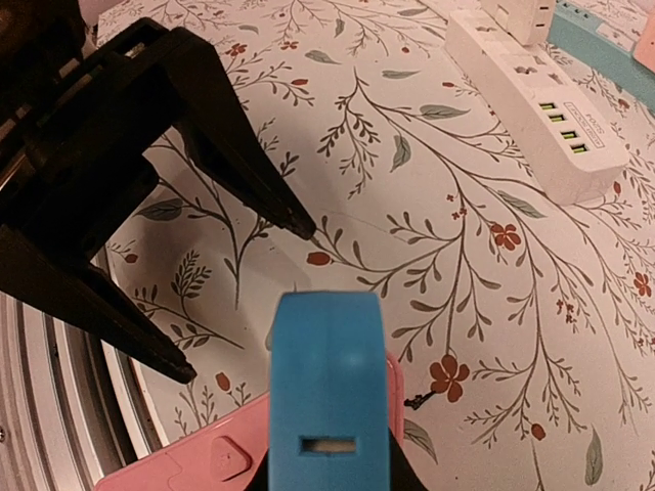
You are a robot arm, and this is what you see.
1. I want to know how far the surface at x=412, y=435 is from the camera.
12.1 centimeters
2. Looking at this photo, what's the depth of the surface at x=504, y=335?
13.5 centimeters
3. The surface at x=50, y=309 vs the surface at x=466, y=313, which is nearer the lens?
The surface at x=50, y=309
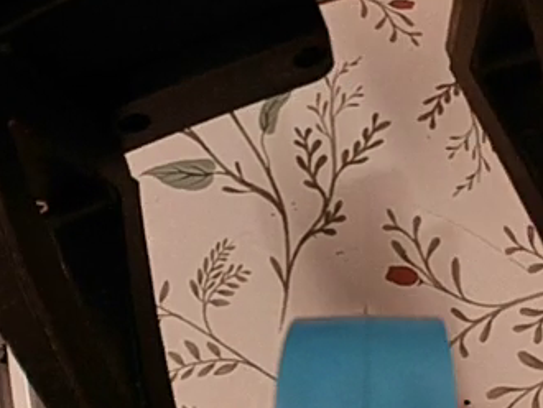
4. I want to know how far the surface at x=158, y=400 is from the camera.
8.2 centimeters
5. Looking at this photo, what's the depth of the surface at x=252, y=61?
11.0 centimeters
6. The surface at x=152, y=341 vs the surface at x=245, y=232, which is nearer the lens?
The surface at x=152, y=341
